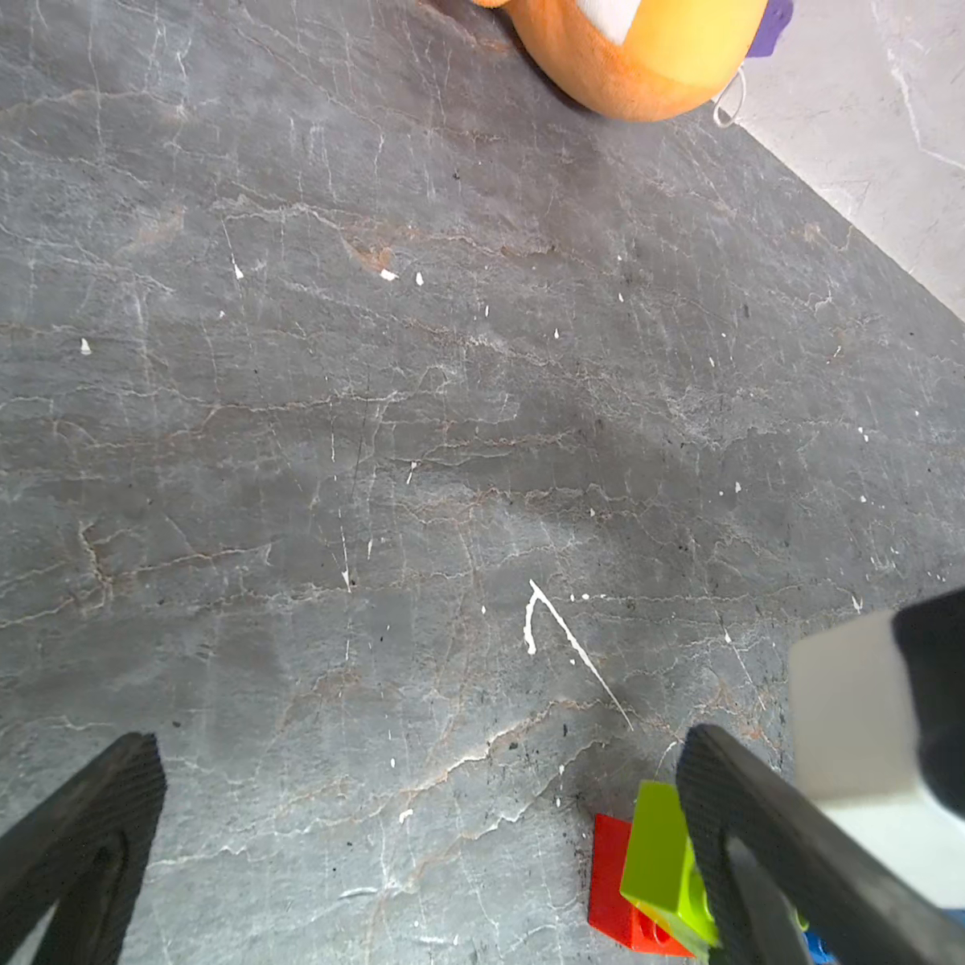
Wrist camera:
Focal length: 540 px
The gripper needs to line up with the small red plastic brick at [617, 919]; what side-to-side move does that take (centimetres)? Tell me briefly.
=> 6.5 cm right.
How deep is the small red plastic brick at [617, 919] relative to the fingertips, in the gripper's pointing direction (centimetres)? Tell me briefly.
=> 3.3 cm in the pointing direction.
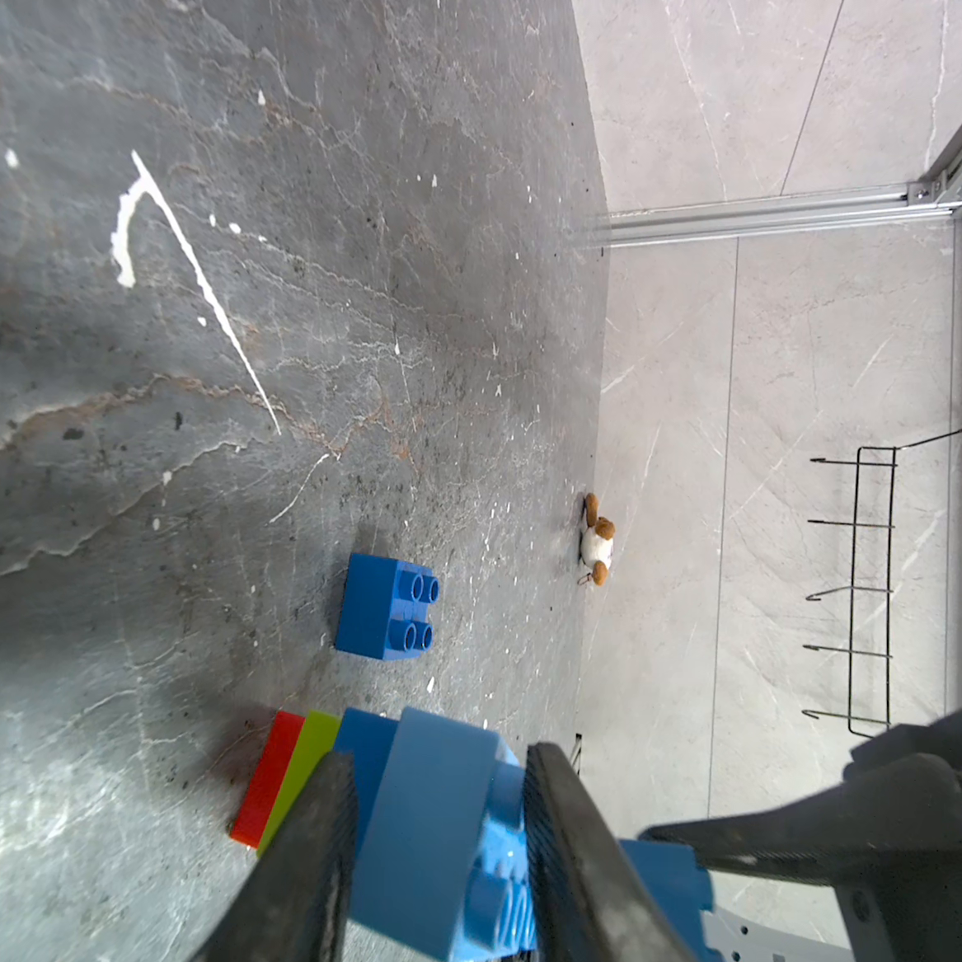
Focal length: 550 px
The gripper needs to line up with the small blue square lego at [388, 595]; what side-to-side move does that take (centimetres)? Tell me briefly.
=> 1.7 cm left.
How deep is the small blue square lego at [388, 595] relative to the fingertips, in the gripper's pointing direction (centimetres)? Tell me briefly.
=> 8.8 cm in the pointing direction.
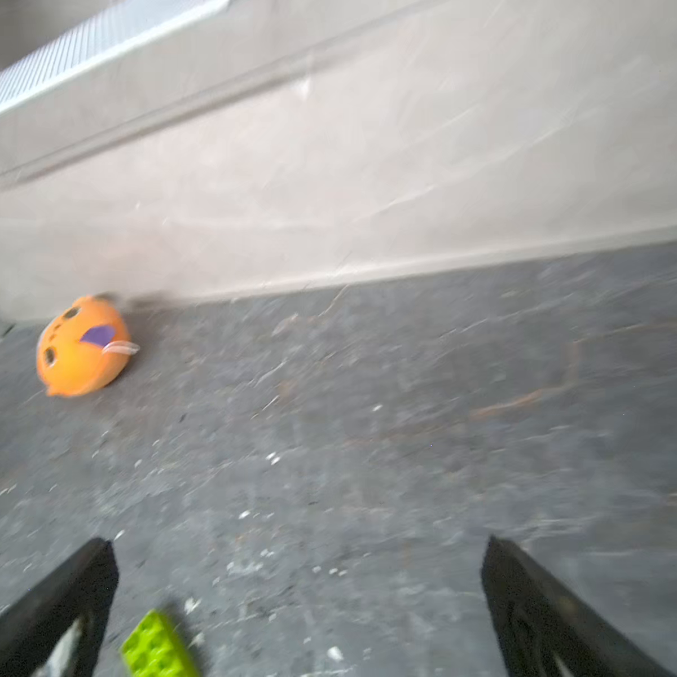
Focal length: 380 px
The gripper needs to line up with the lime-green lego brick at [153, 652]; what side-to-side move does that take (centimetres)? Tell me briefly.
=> 11.4 cm left.
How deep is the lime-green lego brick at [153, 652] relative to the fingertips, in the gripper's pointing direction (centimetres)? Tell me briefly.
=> 9.1 cm in the pointing direction.
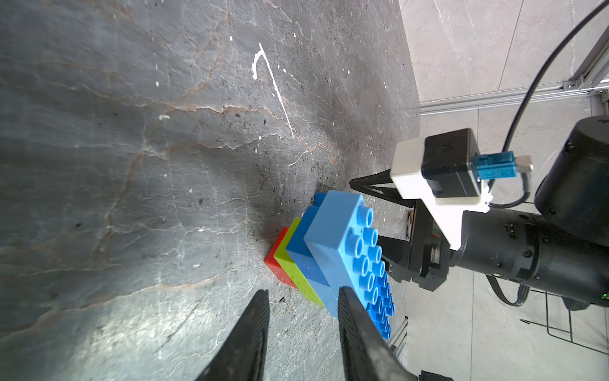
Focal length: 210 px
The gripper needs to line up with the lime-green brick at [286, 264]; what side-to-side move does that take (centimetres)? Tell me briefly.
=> 1.1 cm left.
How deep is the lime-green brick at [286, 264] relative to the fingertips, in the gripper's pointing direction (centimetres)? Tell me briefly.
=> 4.0 cm in the pointing direction.
